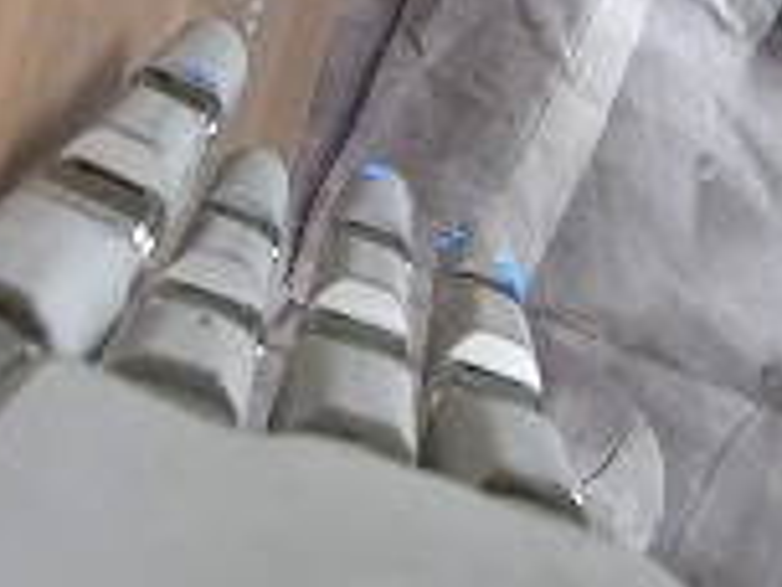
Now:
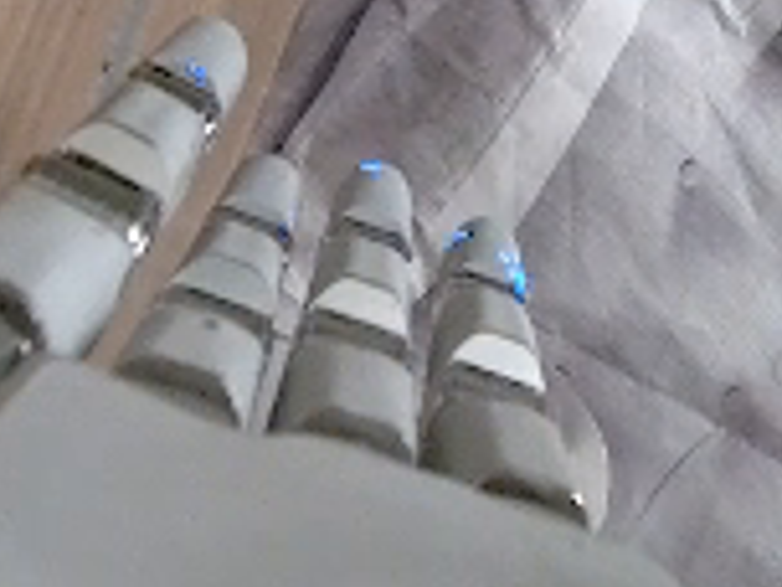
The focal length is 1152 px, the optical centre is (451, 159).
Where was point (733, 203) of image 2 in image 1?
[748, 191]
